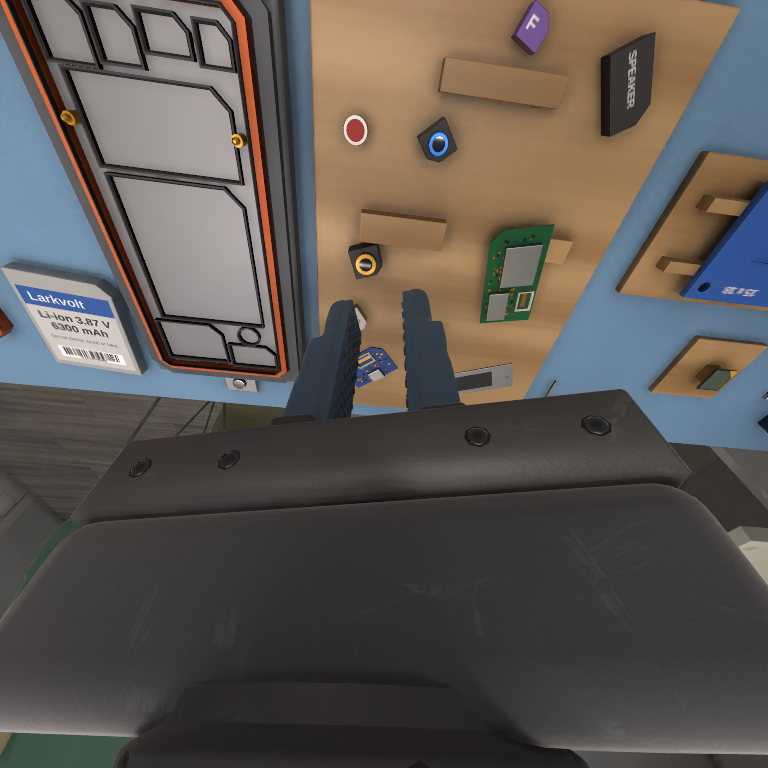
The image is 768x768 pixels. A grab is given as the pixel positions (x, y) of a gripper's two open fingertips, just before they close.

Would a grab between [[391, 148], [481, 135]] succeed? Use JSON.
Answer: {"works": true}

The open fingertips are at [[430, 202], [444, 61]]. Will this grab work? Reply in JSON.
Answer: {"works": false, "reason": "blocked"}

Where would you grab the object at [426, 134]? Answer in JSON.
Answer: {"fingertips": [[386, 107], [481, 169]]}

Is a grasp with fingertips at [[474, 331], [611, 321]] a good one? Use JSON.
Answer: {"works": false, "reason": "misses"}

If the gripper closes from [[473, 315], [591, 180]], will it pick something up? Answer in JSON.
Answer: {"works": false, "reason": "slips"}

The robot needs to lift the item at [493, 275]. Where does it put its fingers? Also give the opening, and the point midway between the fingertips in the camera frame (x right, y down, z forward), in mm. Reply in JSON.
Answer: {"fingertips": [[461, 268], [586, 258]], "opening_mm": 68, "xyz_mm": [78, -67, 179]}

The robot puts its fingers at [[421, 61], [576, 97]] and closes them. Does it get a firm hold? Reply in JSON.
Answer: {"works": true}

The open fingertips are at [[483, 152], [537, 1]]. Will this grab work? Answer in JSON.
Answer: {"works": false, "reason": "blocked"}

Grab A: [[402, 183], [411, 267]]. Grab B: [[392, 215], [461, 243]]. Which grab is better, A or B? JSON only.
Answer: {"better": "A", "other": "finger_hits_object"}

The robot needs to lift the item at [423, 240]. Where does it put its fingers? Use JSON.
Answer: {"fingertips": [[371, 292], [382, 185]]}

